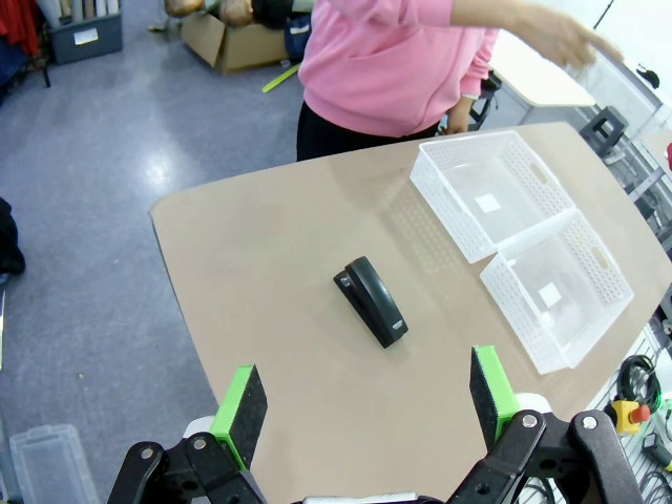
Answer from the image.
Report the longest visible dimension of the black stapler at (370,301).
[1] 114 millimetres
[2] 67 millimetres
[1] 114 millimetres
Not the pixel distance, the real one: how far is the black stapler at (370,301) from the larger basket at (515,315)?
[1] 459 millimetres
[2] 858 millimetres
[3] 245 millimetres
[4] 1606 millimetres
[3] 245 millimetres
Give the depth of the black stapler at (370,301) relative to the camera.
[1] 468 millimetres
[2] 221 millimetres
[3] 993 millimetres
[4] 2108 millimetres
[1] 468 millimetres
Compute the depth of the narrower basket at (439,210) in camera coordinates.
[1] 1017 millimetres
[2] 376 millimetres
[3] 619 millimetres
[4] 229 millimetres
[3] 619 millimetres
